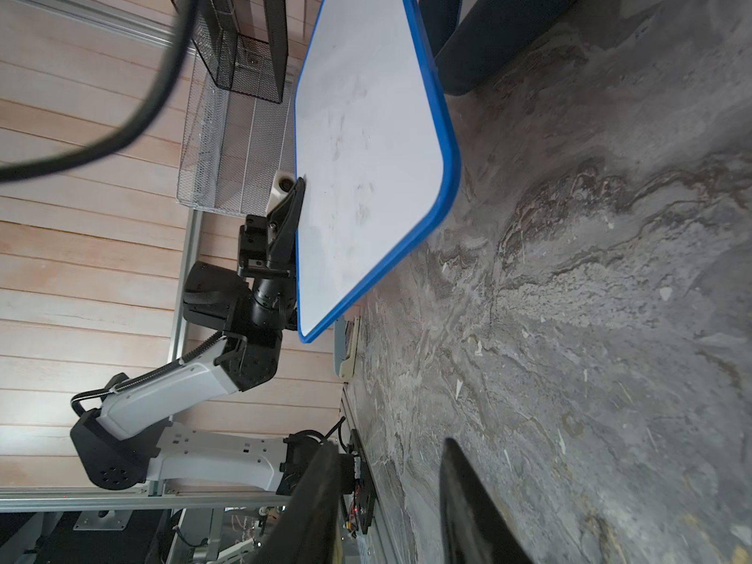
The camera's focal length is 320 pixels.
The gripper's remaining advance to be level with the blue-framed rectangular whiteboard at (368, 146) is 12 centimetres.
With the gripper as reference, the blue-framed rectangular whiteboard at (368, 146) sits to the left.
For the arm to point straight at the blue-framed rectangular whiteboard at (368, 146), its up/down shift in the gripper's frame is 7 centimetres up.
